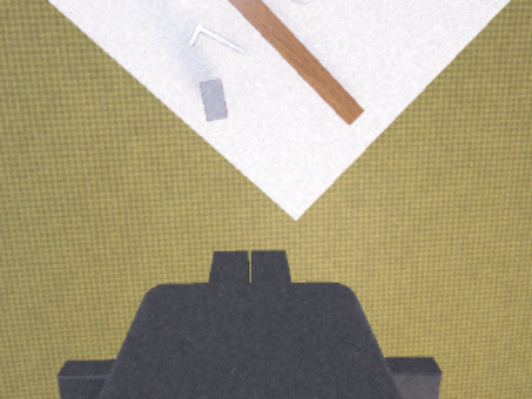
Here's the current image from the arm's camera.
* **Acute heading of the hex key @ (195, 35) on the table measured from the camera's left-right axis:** 28°
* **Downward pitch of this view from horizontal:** 72°
